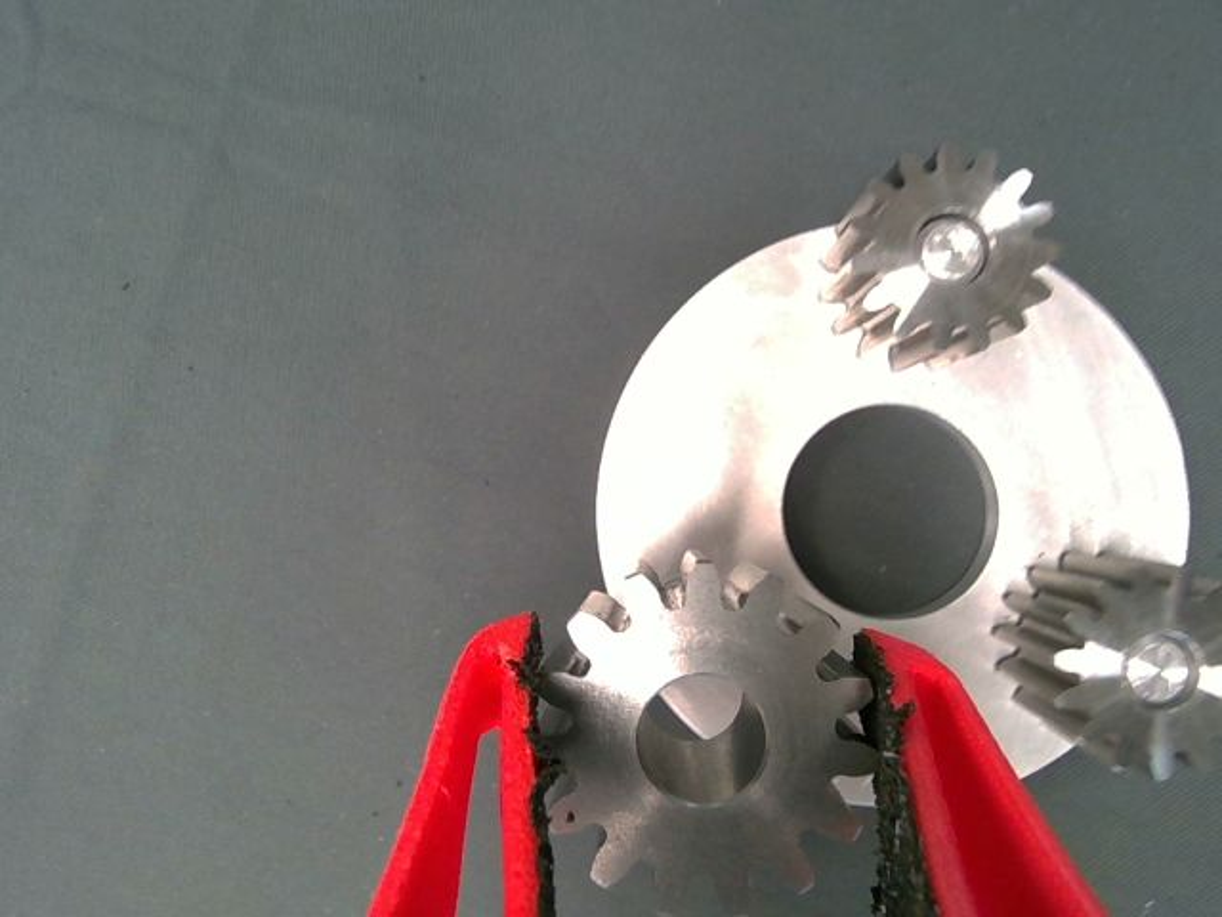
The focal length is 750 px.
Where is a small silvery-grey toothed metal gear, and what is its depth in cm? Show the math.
Pixel: (1117, 635)
Edges: (1109, 554), (1109, 763)
Size in the image = 763 - 554 = 209 px
Real size ≈ 4.2 cm
Distance from the camera = focal length · real size / size in the image = 750 · 4.2 / 209 = 15.1 cm
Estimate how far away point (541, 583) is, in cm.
17.7
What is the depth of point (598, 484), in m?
0.18
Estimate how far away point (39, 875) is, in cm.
18.1
